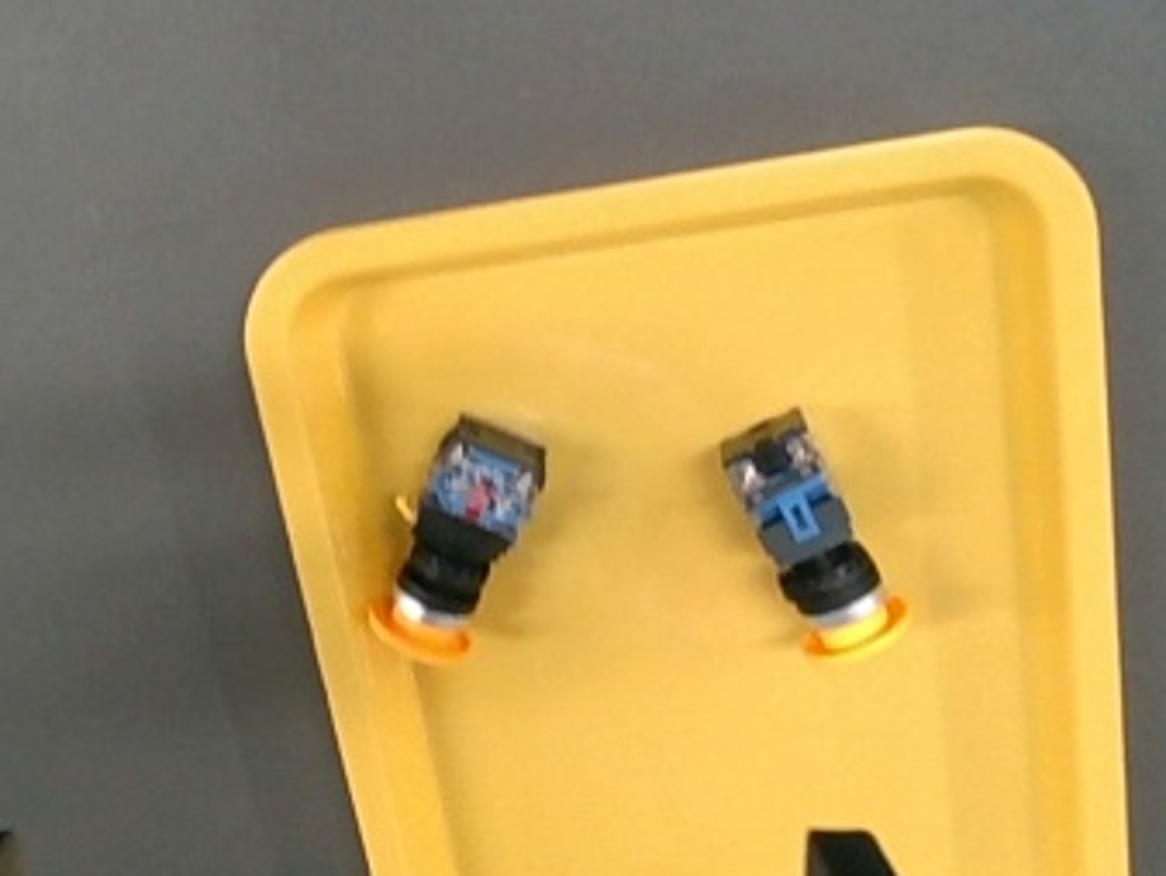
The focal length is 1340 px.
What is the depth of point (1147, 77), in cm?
41.2
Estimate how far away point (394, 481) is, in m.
0.48
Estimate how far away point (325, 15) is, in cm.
43.2
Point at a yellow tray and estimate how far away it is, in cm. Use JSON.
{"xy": [591, 798], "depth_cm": 50.6}
